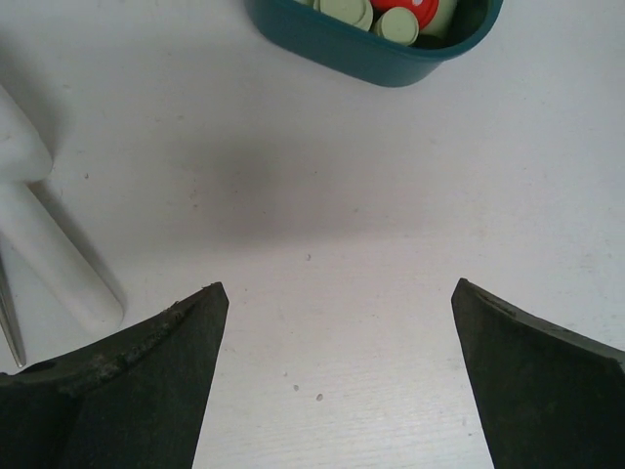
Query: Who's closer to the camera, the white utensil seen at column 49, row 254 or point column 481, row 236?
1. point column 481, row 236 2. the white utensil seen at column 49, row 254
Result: 2
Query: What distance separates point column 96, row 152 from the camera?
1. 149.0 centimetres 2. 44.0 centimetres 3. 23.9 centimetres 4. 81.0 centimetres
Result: 3
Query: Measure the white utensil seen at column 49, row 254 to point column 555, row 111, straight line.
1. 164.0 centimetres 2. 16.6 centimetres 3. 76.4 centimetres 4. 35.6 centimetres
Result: 4
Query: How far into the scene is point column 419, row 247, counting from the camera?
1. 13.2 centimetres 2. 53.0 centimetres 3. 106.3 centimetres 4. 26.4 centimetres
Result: 4
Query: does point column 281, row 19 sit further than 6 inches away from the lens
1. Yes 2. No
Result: 1
